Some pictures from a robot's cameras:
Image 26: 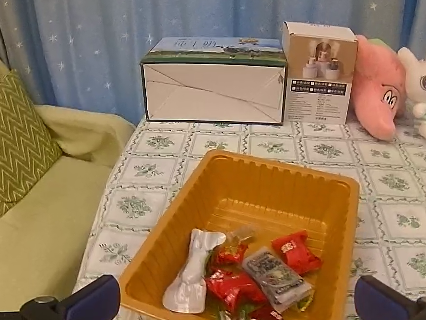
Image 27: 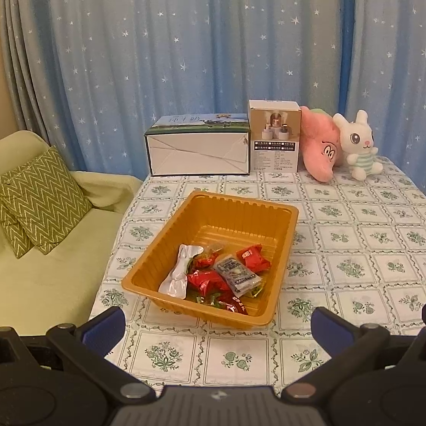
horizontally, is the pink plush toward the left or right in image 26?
Right.

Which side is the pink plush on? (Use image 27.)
Right.

